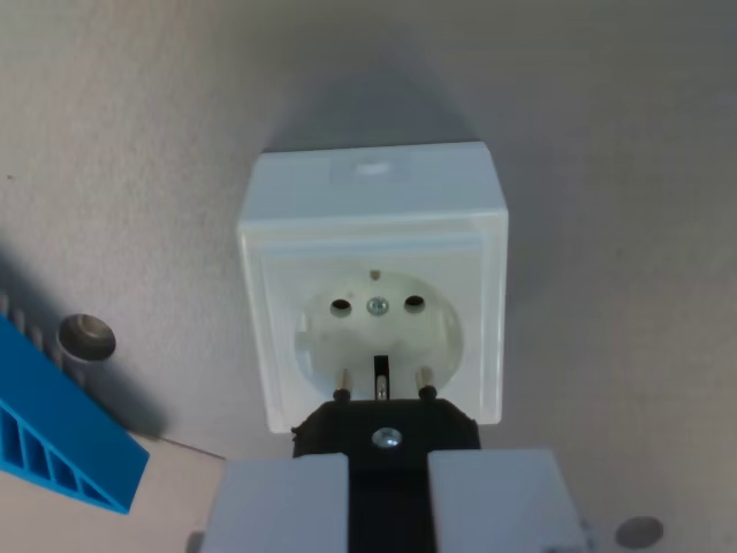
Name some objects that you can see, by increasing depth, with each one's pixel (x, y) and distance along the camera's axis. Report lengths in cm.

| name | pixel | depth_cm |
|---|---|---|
| white power socket | [352, 257] | 15.4 |
| blue plastic part | [53, 436] | 20.5 |

